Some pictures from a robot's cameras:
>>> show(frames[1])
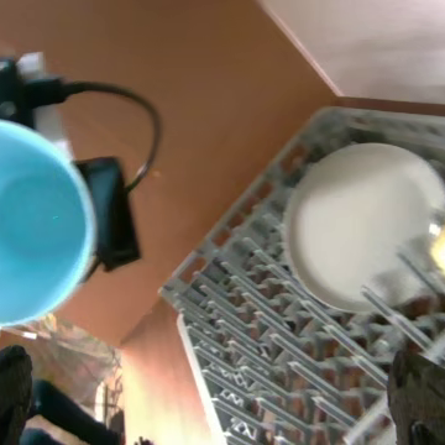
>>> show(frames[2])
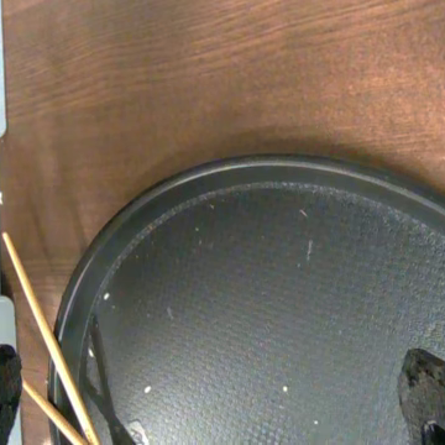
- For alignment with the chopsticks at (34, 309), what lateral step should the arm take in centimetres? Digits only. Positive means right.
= -14.9
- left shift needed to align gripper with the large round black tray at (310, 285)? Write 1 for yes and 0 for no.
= 0
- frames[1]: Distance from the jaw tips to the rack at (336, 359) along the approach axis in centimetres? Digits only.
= 29.6
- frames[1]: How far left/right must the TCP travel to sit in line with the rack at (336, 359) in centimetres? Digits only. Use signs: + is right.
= 15.1
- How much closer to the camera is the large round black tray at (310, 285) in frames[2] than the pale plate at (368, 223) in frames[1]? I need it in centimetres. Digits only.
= 21.8
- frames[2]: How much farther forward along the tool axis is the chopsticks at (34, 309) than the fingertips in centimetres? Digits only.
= 20.5
